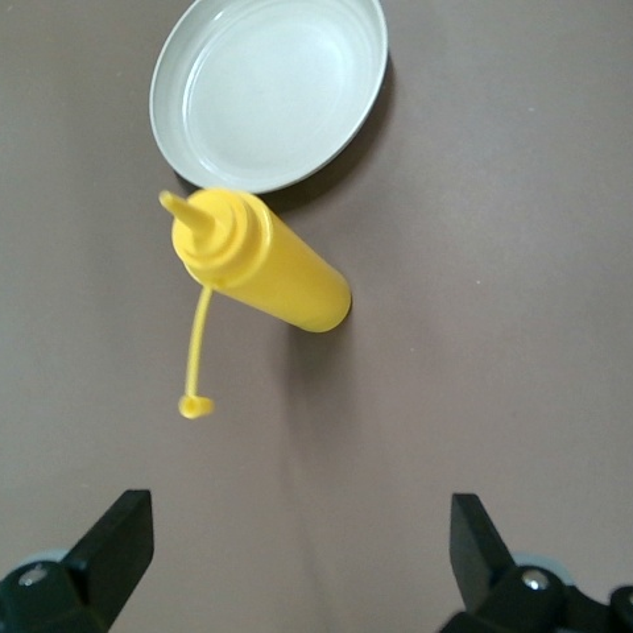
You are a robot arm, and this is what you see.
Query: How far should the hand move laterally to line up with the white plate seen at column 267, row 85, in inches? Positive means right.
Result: -1.7
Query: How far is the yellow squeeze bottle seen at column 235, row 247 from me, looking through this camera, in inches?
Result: 8.6
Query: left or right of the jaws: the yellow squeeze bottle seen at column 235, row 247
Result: left
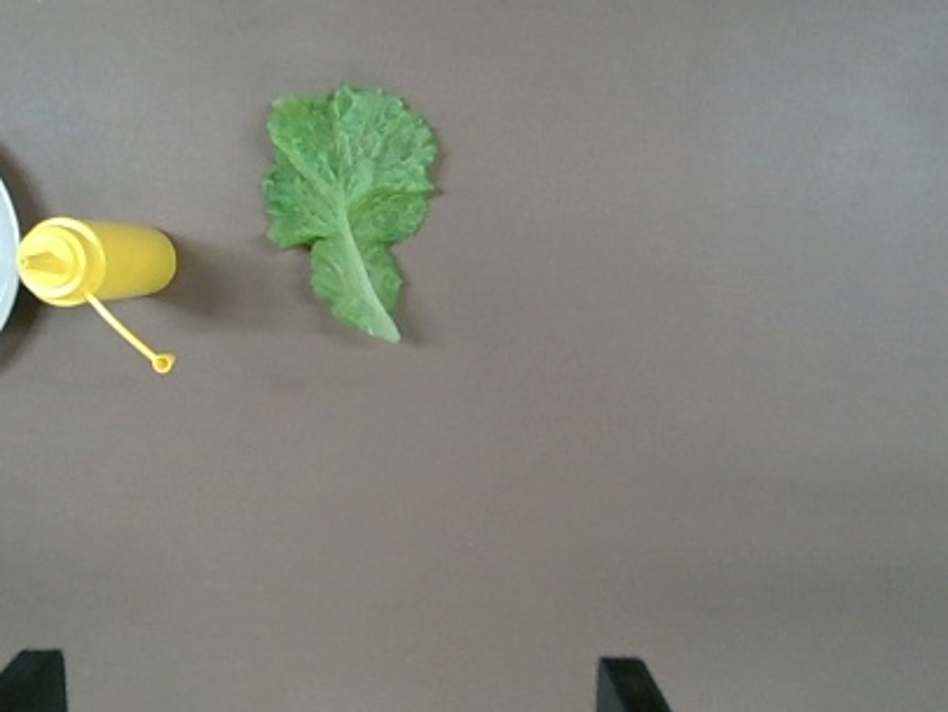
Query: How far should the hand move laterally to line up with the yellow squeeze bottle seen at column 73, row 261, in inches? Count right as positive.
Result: -6.2
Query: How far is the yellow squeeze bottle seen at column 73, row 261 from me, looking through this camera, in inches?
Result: 18.7
